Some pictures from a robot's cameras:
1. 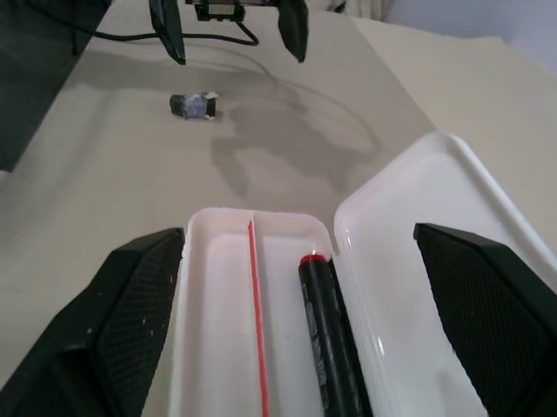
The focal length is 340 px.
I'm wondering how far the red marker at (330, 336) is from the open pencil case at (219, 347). approximately 56 millimetres
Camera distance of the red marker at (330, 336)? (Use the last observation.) approximately 171 millimetres
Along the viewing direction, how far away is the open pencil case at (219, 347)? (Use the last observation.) approximately 167 millimetres
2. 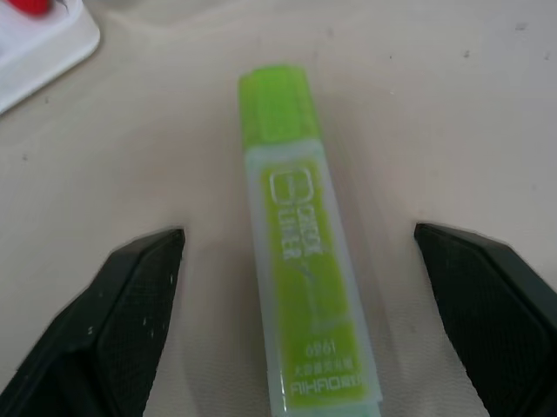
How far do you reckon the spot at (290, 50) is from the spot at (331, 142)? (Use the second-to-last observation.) approximately 95 millimetres
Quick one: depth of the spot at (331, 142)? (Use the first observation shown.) approximately 313 millimetres
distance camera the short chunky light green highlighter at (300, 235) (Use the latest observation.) approximately 84 millimetres
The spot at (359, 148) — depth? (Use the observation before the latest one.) approximately 316 millimetres
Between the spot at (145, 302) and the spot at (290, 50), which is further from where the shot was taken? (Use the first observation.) the spot at (290, 50)
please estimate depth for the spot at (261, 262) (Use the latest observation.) approximately 84 millimetres
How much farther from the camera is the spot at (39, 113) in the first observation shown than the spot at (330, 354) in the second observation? 197 millimetres
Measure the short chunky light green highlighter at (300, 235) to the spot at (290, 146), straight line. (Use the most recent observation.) approximately 26 millimetres
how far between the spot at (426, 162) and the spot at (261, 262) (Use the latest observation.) approximately 65 millimetres
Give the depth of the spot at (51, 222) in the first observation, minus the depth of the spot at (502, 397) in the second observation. 132 millimetres
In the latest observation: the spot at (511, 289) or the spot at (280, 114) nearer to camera the spot at (511, 289)
